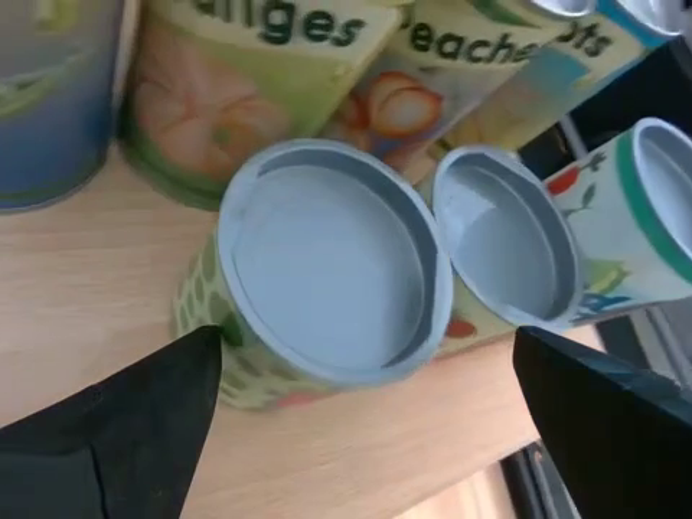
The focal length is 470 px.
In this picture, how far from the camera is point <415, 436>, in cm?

17.7 cm.

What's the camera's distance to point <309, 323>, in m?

0.103 m.

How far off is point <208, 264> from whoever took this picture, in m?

0.104 m.

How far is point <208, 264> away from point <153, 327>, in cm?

5.3 cm.

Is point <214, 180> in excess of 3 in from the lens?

Yes.

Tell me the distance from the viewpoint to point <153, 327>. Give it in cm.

14.4 cm.

